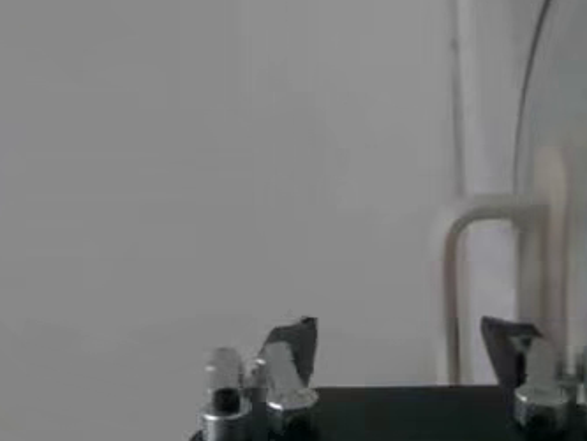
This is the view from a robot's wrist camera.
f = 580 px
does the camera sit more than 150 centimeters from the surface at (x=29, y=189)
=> no
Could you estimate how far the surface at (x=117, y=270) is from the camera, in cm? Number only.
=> 62.1
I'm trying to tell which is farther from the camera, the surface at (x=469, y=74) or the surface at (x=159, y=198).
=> surface at (x=159, y=198)
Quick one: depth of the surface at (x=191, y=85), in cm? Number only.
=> 58.3
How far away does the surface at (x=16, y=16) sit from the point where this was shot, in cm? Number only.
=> 59.1
